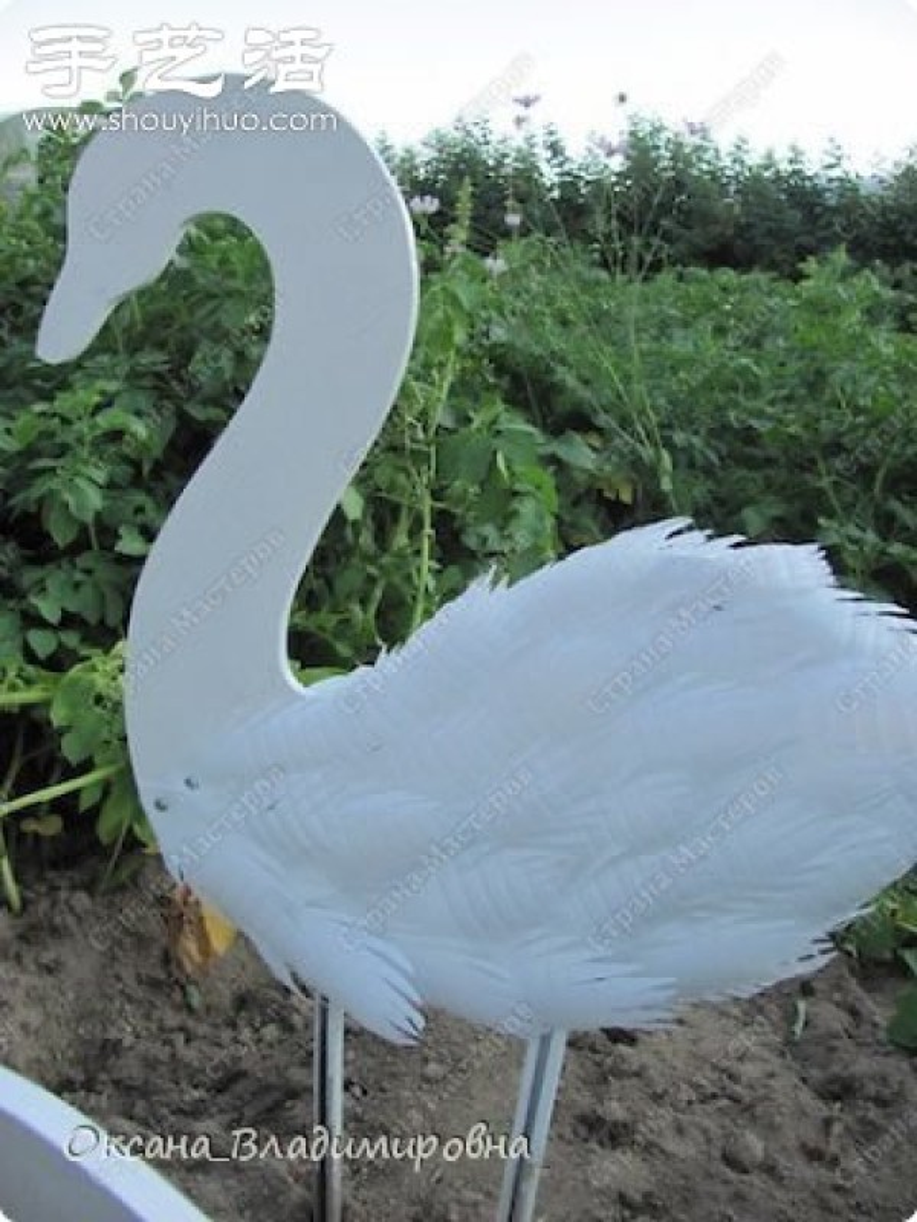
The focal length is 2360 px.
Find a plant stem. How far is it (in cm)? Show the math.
Position in the image: (427, 492)
Edges: (414, 630), (451, 352)
Size in pixels = √((451 - 414)² + (630 - 352)²) = 280 px
Physical size ≈ 27.0 cm
Depth = focal length × physical size / size in pixels = 2360 × 27.0 / 280 = 227.6 cm
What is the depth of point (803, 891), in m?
1.553
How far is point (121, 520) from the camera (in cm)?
228.7
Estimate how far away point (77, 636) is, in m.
2.214
